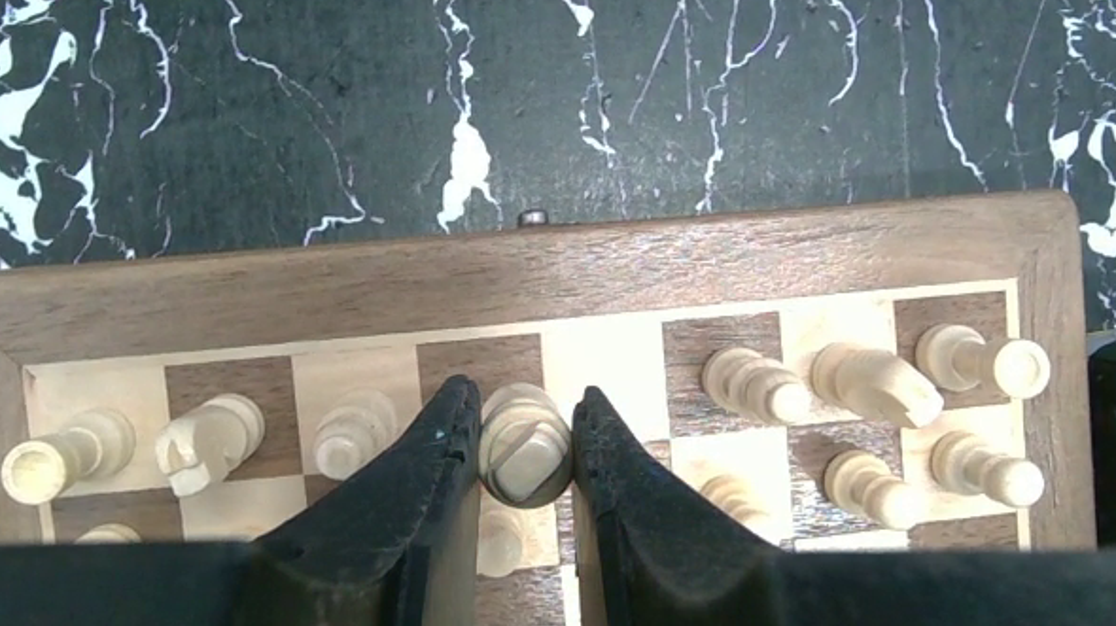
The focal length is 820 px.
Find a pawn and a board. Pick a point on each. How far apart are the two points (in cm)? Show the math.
Pawn: at (963, 362), depth ~ 19.5 cm
Board: at (574, 307), depth ~ 20.4 cm
Gap across the image ~ 9.4 cm
Depth gap = 20.4 - 19.5 = 0.9 cm
Distance = sqrt(gap across the image**2 + depth gap**2) = sqrt(9.4**2 + 0.9**2) = 9.4 cm
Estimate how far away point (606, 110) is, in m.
0.226
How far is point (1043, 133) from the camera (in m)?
0.236
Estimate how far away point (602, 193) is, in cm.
22.7
